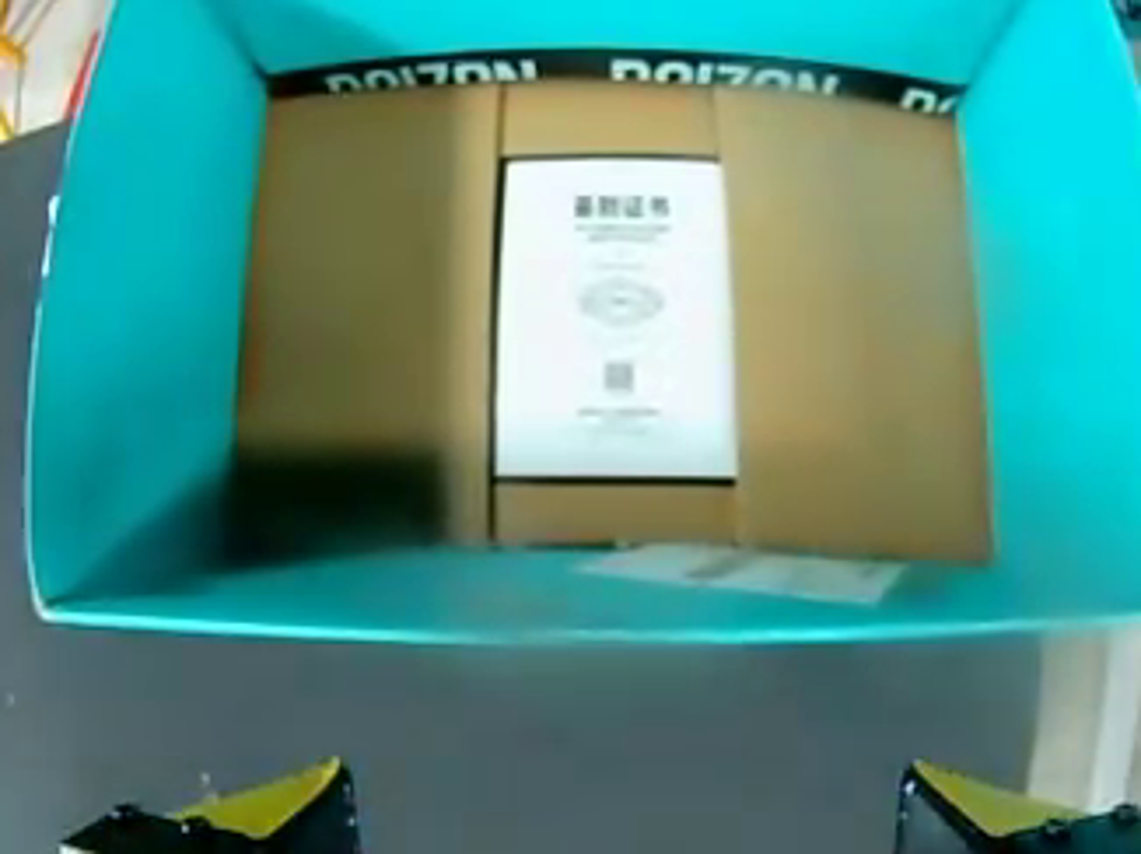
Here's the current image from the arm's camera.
The real width of the white paper card is roughly 111 millimetres.
The white paper card has a depth from the camera of 345 millimetres.
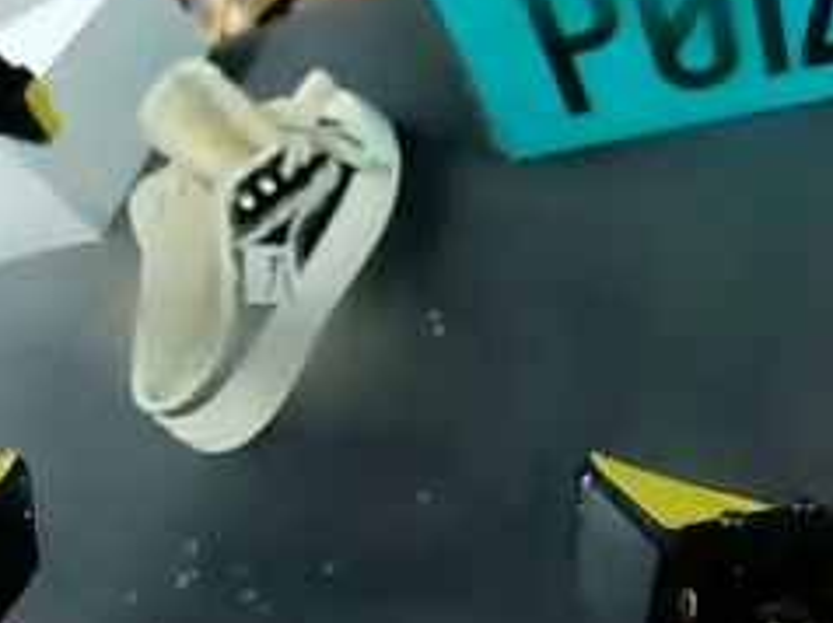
The real width of the shoe is roughly 134 millimetres.
The shoe has a depth from the camera of 412 millimetres.
